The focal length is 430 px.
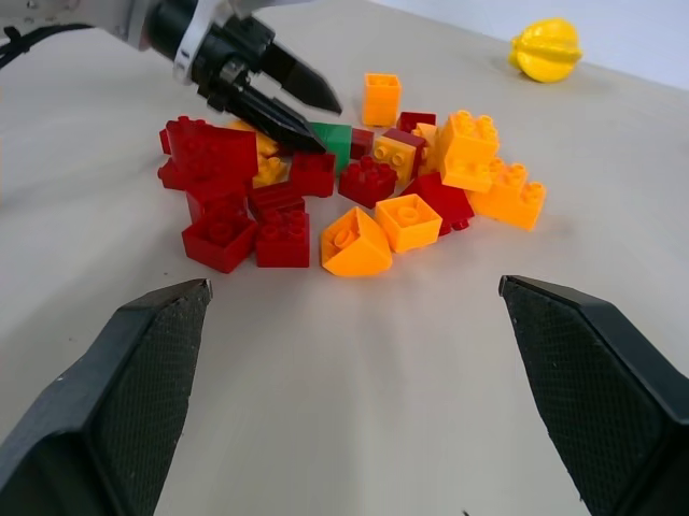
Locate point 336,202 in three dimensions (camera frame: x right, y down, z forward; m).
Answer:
(-0.002, -0.038, 0.297)

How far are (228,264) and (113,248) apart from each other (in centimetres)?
7.3

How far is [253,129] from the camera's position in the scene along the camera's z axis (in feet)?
0.977

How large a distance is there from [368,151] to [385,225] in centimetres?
10.9

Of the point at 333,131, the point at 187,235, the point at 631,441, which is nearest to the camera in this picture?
the point at 631,441

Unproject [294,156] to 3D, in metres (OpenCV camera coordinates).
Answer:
(-0.032, -0.072, 0.301)

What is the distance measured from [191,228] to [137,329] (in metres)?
0.170

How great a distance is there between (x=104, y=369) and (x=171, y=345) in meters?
0.017

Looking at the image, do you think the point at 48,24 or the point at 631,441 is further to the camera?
the point at 48,24

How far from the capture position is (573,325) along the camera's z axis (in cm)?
7.4

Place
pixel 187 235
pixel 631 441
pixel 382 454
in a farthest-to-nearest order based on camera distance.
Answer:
pixel 187 235 → pixel 382 454 → pixel 631 441

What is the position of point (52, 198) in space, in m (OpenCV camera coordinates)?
(-0.187, -0.039, 0.275)

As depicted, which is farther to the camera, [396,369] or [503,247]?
[503,247]

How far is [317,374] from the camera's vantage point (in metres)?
0.193

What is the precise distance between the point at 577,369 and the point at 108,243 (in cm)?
25.1

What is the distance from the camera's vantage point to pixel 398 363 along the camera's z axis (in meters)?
0.201

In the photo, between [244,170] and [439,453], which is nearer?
[439,453]

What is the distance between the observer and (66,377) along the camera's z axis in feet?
0.199

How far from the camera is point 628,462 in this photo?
0.062m

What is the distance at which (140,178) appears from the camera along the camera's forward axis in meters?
0.299

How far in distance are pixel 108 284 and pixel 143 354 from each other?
0.597 ft

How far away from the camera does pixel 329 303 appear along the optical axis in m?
0.228

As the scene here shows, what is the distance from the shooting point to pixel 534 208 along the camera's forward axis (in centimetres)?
27.8
